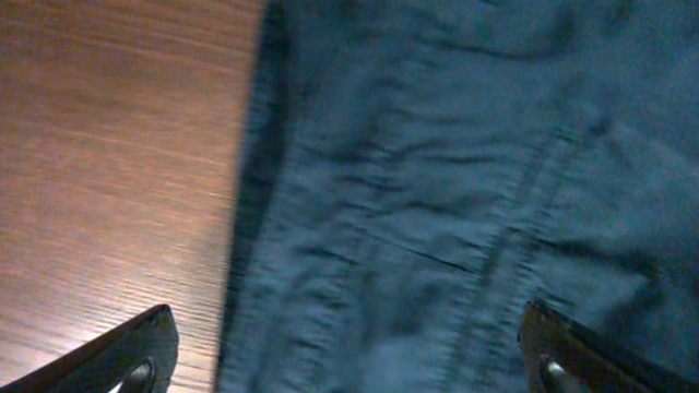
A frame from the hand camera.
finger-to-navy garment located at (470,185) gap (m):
0.103
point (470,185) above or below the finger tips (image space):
above
